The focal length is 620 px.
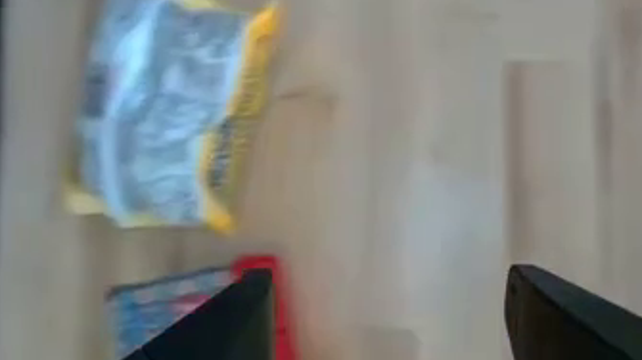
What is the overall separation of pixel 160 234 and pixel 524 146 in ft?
0.684

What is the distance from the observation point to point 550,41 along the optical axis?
0.306 m

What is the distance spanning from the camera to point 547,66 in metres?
0.305

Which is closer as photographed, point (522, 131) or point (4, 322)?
point (522, 131)

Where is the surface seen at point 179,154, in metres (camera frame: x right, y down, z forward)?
(-0.072, -0.013, 0.322)

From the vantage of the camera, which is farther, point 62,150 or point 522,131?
point 62,150

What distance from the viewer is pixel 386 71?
1.087 feet

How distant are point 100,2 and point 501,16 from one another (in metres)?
0.242

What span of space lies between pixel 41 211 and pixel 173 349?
0.356 metres

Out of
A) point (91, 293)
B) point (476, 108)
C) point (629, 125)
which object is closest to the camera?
point (629, 125)

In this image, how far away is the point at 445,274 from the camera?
0.312 meters

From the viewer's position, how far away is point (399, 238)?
0.321 meters

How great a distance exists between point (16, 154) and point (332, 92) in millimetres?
212

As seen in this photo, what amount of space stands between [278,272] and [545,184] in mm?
146

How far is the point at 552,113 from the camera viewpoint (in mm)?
302

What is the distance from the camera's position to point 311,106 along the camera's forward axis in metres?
0.343

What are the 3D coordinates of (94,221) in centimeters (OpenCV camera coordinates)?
(-13.6, 2.5, 38.1)

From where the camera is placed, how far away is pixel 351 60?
0.338 meters

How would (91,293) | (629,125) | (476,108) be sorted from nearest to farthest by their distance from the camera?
(629,125) → (476,108) → (91,293)

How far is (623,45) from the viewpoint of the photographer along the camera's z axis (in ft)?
0.967

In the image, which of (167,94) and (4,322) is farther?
(4,322)

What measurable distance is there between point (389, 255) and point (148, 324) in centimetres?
12.6

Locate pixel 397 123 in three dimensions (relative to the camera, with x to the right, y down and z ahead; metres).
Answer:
(0.040, -0.029, 0.327)
